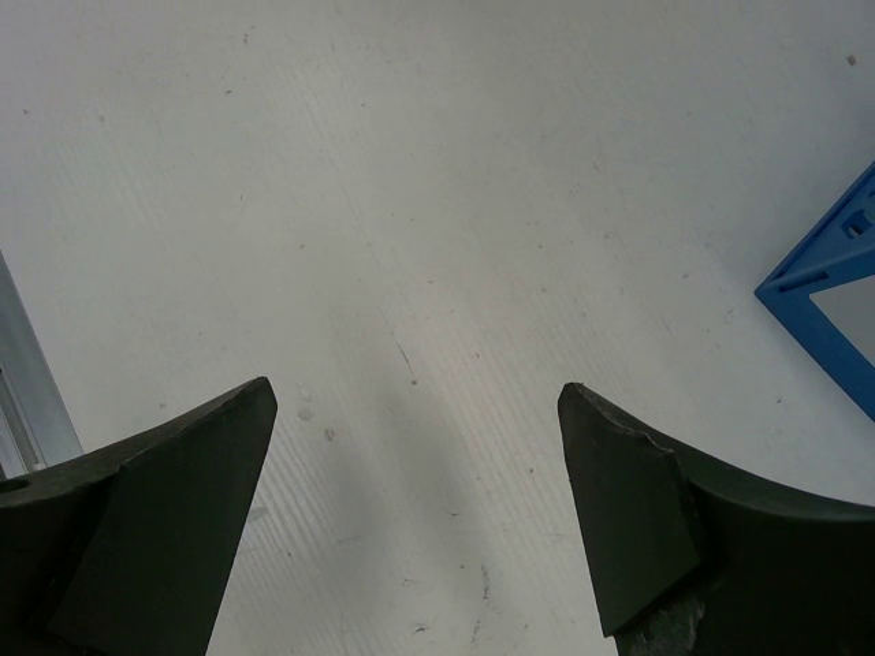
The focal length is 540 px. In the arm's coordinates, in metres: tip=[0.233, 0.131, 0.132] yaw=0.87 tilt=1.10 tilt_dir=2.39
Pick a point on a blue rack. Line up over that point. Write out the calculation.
Blue rack: at (834, 256)
Where the gripper would land: (400, 418)
Gap right in the image ≈ 0.207 m
Gap up in the image ≈ 0.078 m
Image right, in the arm's axes = (cos(yaw), sin(yaw)) = (cos(0.87), sin(0.87)) = (0.645, 0.764)
Image up, in the arm's axes = (-sin(yaw), cos(yaw)) = (-0.764, 0.645)
Move = gap right × image right + gap up × image up = 0.207 × (0.645, 0.764) + 0.078 × (-0.764, 0.645) = (0.074, 0.208) m
New position = tip + move = (0.233, 0.131) + (0.074, 0.208) = (0.307, 0.339) m
Distance to move = √(0.074² + 0.208²) = 0.221 m
Already lined up (within 0.02 m)? 0.221 ≥ 0.02, so no
